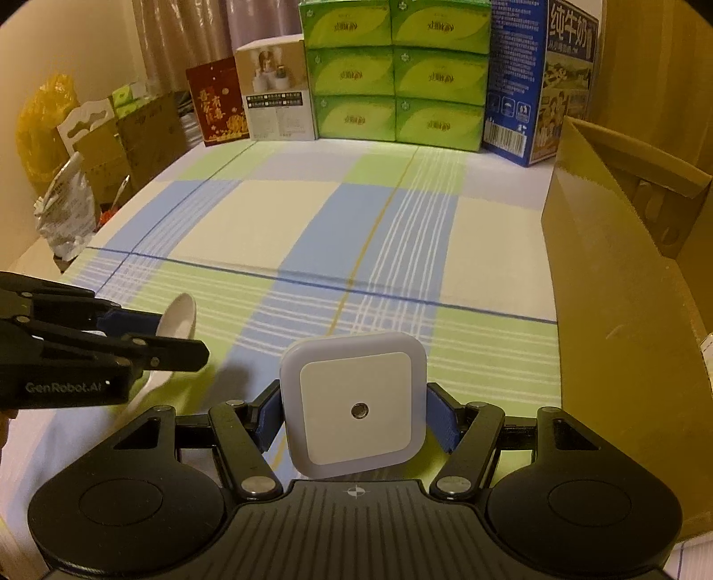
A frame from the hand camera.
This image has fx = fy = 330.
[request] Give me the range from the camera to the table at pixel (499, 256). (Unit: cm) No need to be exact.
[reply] approximately 29 cm
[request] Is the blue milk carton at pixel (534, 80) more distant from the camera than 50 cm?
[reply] no
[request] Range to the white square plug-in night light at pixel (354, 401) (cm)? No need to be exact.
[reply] approximately 12 cm
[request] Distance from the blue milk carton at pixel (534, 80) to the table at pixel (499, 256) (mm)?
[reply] approximately 272 mm
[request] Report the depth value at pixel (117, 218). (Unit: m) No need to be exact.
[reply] approximately 0.41 m
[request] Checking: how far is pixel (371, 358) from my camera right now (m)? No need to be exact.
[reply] approximately 0.12 m
